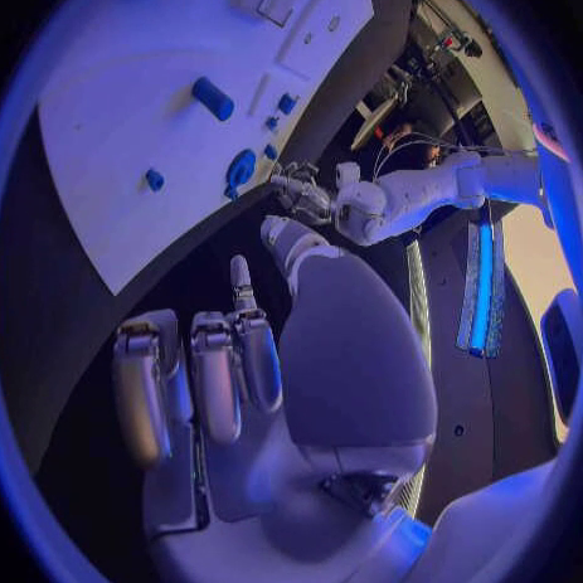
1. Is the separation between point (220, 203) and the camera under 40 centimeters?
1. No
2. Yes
2
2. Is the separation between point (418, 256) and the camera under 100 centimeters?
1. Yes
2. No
2
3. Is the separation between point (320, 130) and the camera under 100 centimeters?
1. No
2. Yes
2
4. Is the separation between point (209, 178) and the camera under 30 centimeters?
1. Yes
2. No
1
